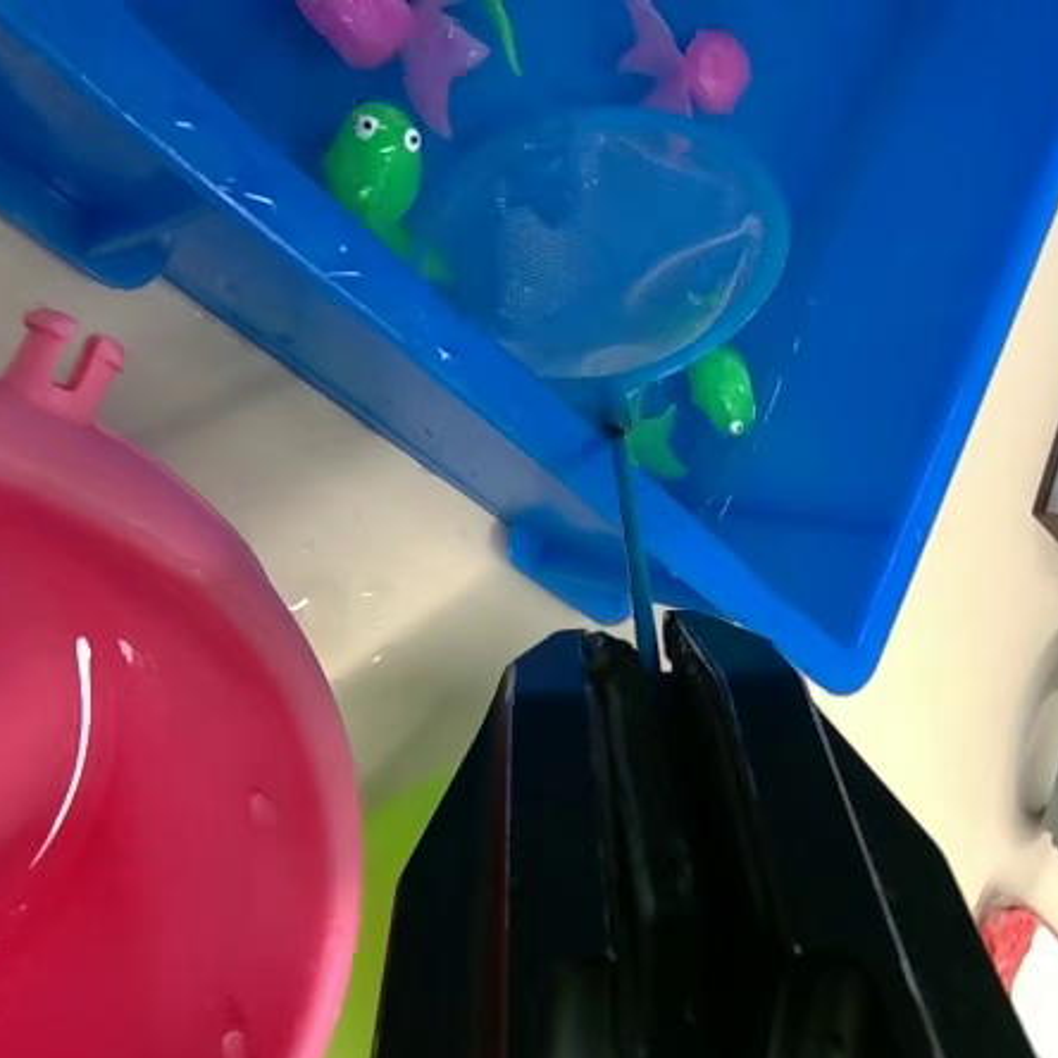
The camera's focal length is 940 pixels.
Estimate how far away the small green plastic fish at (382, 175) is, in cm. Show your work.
True size ≈ 1.9 cm
Endpoints: (321, 165), (418, 182)
Size in pixels = √((418 - 321)² + (182 - 165)²) = 98 px
Depth = focal length × true size / size in pixels = 940 × 1.9 / 98 = 18.2 cm
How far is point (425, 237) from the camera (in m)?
0.18
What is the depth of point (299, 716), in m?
0.11
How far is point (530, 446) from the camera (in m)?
0.14
